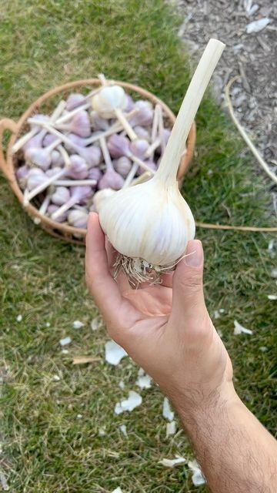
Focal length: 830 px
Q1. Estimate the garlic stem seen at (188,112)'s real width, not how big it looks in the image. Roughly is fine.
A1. 1 cm.

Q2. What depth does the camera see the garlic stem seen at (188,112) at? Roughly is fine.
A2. 56 cm.

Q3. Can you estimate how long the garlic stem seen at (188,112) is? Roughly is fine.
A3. 10 cm.

